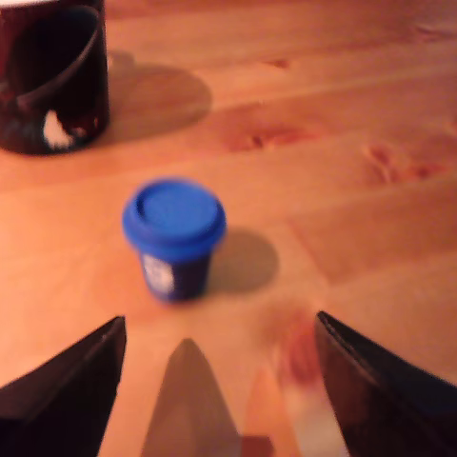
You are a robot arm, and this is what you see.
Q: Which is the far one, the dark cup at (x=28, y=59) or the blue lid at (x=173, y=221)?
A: dark cup
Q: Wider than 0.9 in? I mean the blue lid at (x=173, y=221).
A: yes
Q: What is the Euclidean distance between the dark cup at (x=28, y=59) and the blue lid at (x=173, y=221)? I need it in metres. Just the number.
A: 0.106
